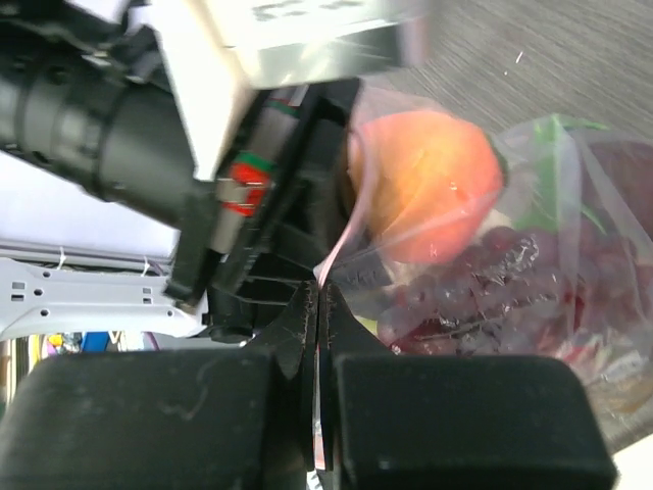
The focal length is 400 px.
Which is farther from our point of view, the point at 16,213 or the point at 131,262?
the point at 131,262

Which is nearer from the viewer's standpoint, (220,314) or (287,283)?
(287,283)

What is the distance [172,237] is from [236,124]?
2.408ft

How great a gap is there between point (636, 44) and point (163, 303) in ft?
1.582

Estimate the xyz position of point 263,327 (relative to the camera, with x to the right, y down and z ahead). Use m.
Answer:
(-0.082, 0.105, 0.510)

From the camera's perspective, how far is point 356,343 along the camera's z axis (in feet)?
0.288

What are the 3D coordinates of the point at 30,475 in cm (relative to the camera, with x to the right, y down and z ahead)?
(-2.2, 1.7, 2.9)

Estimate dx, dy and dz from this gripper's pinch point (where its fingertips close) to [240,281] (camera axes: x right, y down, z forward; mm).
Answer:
(-35, -2, 21)

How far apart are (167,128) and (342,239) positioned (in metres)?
0.071

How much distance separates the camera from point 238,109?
0.368ft

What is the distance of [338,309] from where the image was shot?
0.111 m

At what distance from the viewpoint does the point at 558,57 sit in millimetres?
361

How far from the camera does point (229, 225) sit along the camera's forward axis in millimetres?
132

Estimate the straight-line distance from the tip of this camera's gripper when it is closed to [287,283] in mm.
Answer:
41

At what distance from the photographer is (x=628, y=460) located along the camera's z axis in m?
0.285

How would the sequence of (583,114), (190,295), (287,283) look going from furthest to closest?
(583,114)
(287,283)
(190,295)

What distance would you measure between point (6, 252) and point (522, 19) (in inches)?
29.19

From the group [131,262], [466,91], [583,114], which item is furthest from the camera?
[131,262]

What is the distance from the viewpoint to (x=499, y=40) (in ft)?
1.323

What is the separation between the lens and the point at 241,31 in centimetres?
9.1

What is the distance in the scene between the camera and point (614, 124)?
324 mm

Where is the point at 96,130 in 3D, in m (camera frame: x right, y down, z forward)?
(-0.072, -0.036, 0.124)

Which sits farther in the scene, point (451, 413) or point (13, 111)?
point (13, 111)

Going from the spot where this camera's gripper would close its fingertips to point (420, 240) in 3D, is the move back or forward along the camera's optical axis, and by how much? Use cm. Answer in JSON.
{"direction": "forward", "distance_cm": 2.1}

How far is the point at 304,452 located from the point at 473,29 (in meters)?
0.473

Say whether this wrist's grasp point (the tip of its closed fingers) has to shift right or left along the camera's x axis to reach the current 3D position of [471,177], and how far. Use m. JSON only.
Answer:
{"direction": "right", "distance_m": 0.061}
